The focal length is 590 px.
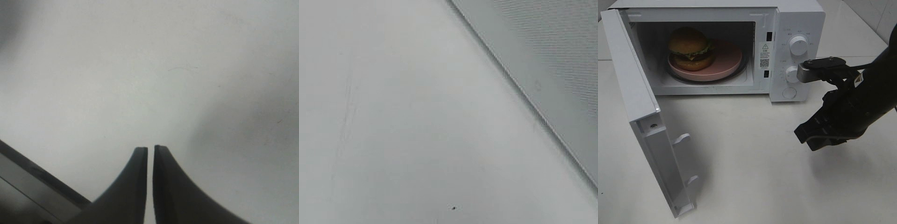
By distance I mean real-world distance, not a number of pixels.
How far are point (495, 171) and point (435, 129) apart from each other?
0.198 feet

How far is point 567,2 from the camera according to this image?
15.58 inches

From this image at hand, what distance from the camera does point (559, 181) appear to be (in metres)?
0.45

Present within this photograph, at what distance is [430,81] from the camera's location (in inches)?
20.06

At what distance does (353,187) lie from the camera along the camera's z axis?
1.420 feet

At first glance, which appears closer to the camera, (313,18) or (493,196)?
(493,196)

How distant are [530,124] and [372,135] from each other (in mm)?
127

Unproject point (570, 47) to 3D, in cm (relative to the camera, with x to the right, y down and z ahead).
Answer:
(8.5, -4.5, 41.1)

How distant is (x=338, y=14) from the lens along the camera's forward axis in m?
0.56

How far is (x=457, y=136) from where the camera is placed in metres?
0.47

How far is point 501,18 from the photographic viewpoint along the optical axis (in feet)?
1.63

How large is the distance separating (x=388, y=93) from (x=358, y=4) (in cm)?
12.3

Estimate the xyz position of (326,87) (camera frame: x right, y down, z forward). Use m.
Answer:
(-0.101, -0.021, 0.498)

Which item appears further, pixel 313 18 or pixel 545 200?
pixel 313 18

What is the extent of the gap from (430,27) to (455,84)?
7.8cm

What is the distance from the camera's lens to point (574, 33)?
1.313ft

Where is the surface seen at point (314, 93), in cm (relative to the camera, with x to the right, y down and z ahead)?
(-11.0, -1.5, 49.2)

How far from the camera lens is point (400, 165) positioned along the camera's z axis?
0.45 m

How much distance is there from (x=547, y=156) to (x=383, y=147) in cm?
12.7
